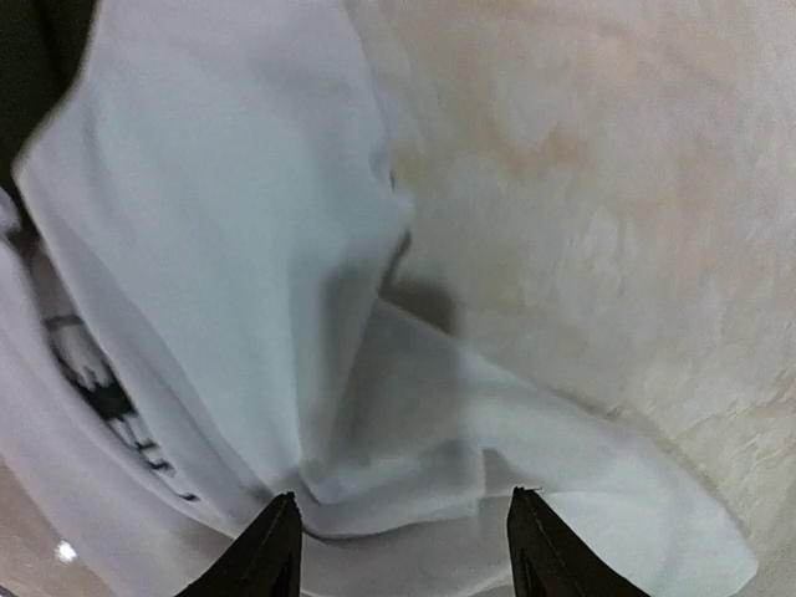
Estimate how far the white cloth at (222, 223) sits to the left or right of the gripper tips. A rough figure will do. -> Left 6 centimetres
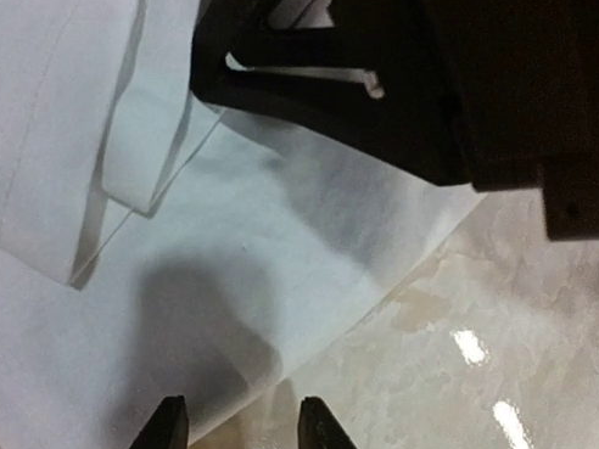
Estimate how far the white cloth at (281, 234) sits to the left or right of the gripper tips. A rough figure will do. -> Right 1 centimetre
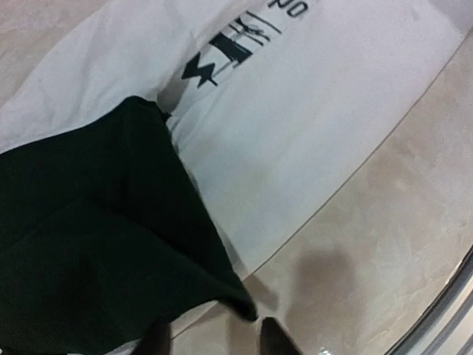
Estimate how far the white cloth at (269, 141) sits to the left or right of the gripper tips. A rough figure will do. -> Right 3 centimetres
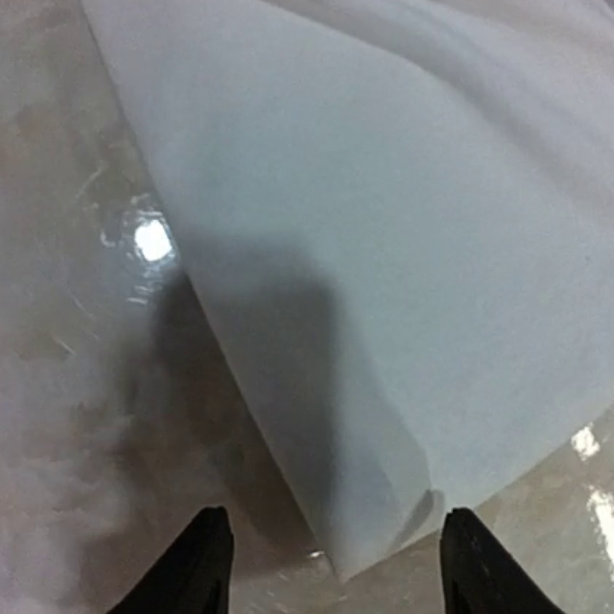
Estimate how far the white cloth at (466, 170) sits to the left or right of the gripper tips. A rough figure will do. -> Right 3 centimetres
